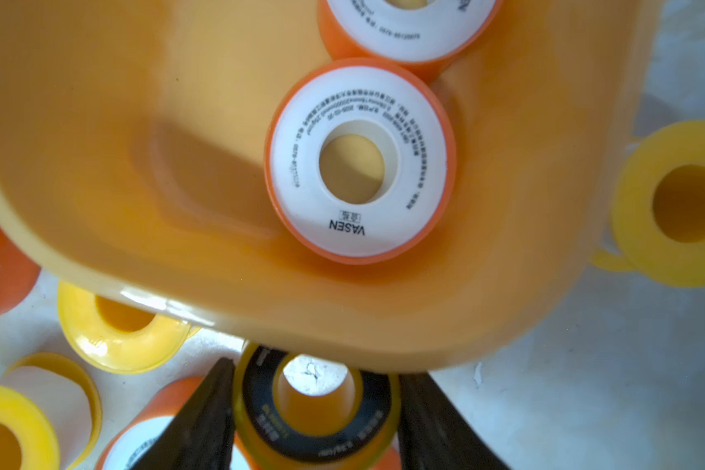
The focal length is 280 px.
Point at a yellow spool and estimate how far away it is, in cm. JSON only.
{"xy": [127, 340], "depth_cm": 11.3}
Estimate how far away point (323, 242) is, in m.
0.110
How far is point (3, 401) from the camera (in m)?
0.115
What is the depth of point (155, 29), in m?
0.123
